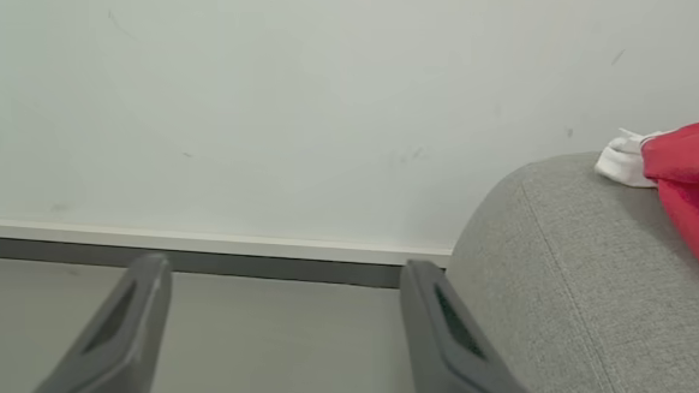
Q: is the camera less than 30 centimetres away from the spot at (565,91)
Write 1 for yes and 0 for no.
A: 0
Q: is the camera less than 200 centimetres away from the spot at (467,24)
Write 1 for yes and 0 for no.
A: 1
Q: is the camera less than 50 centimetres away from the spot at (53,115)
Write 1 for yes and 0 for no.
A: 0
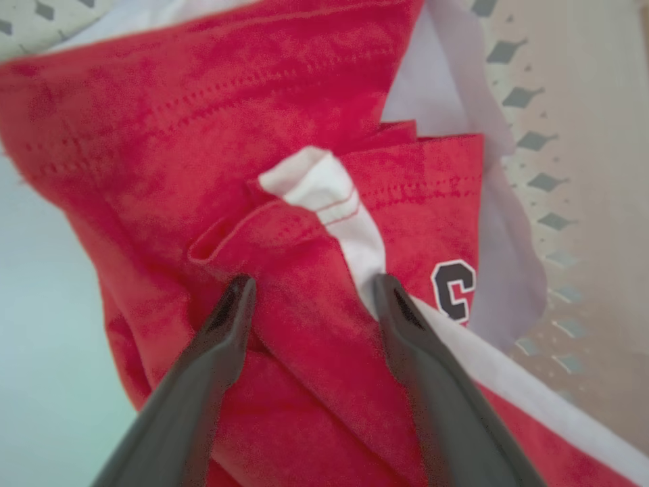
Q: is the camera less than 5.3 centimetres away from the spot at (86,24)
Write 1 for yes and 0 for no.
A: 0
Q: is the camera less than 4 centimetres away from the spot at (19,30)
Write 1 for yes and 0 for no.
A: 0
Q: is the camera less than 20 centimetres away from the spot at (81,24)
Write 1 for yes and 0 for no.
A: 1
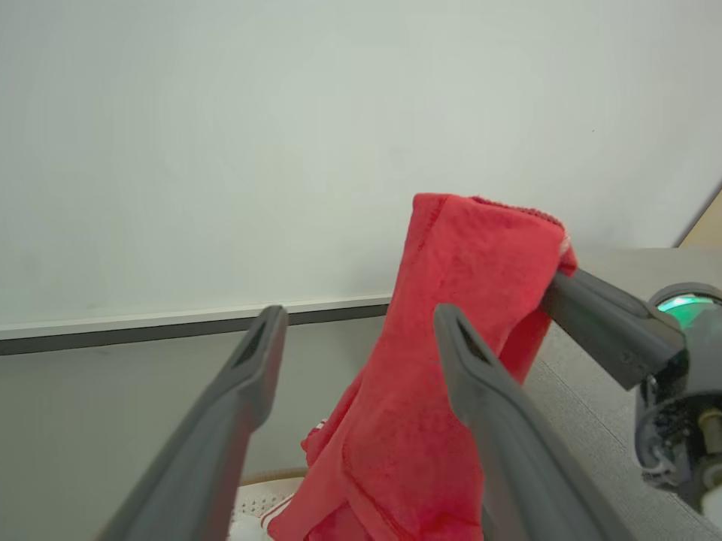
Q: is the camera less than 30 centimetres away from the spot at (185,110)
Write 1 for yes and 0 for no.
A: 0
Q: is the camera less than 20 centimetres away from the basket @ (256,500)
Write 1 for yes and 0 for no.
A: 0
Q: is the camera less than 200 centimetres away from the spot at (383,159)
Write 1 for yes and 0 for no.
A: 1
